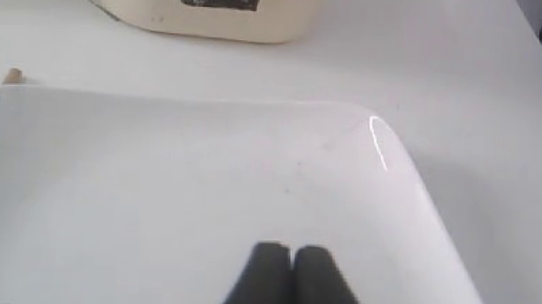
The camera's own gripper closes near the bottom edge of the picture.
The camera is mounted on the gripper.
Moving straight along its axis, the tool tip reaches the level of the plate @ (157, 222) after 199 mm.
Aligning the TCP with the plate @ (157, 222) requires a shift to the left.
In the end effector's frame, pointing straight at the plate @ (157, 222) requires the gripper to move down.
